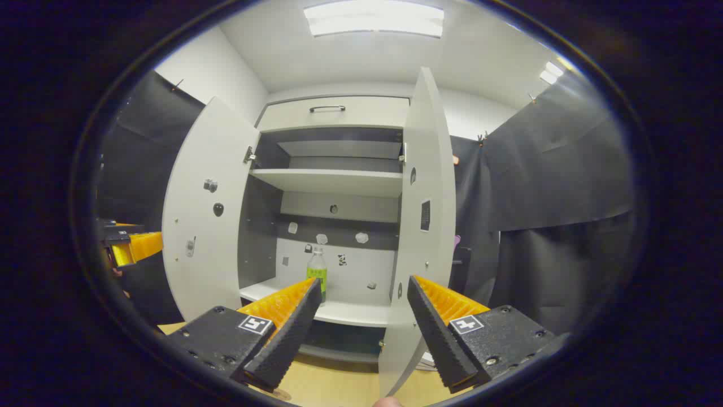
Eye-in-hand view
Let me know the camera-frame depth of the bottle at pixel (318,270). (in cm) 48.1 cm
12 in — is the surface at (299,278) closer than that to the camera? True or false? false
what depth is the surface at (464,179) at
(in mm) 968 mm
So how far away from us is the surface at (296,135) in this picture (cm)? 54.8 cm
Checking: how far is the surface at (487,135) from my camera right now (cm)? 92.6 cm
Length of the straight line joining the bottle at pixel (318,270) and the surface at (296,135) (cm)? 50.3 cm
